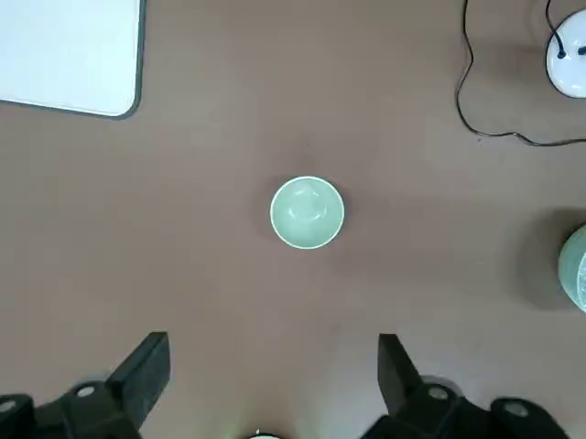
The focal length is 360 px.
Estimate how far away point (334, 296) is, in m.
0.665
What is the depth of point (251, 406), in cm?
70.8
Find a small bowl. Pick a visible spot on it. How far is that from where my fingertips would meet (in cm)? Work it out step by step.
Where the fingertips would meet: pixel (275, 339), depth ~ 15.6 cm
Small bowl: pixel (307, 212), depth ~ 61.8 cm
Forward = object depth - fingertip depth = 61.8 - 15.6 = 46.2 cm
Right of the fingertips ~ 3.0 cm
Down from the fingertips ~ -7.1 cm
Straight-line distance = sqrt(forward**2 + right**2 + down**2) = sqrt(46.2**2 + 3.0**2 + (-7.1)**2) = 46.8 cm
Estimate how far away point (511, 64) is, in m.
0.590
